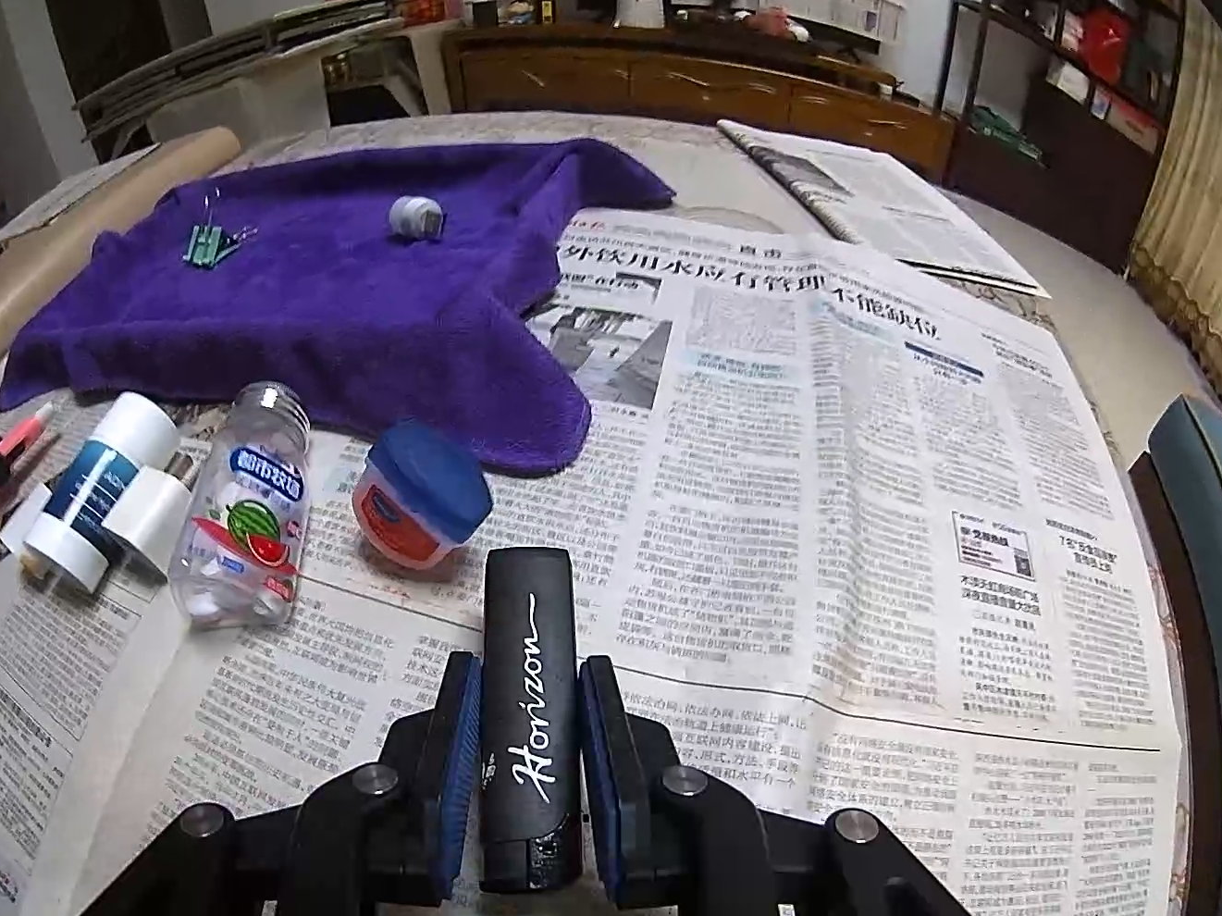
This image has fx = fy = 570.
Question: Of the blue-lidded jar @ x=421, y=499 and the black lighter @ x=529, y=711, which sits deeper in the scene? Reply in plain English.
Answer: As for the blue-lidded jar @ x=421, y=499 and the black lighter @ x=529, y=711, the farther away is the blue-lidded jar.

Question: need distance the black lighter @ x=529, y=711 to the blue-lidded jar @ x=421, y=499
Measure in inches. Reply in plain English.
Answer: The blue-lidded jar @ x=421, y=499 lies at a distance from the black lighter @ x=529, y=711 of about 2.5 inches.

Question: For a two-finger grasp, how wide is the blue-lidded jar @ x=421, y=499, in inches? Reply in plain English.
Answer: Edge to edge, the blue-lidded jar @ x=421, y=499 spans 1.4 inches.

